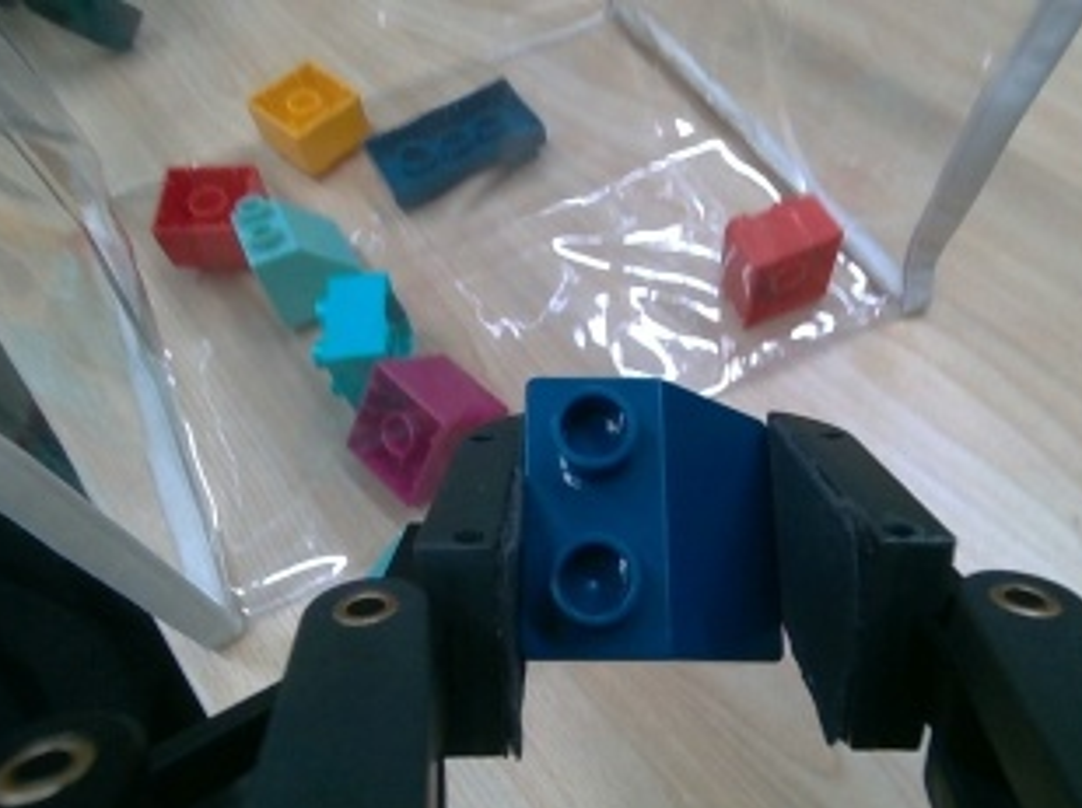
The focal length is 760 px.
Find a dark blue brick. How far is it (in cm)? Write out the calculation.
Pixel: (481, 131)
Endpoints: (383, 176), (531, 111)
Apparent span = √((531 - 383)² + (176 - 111)²) = 162 px
Actual span ≈ 6.3 cm
Distance = focal length · actual span / apparent span = 760 · 6.3 / 162 = 29.6 cm
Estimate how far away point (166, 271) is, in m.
0.28
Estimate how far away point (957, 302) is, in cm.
25.8
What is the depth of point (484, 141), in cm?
29.5
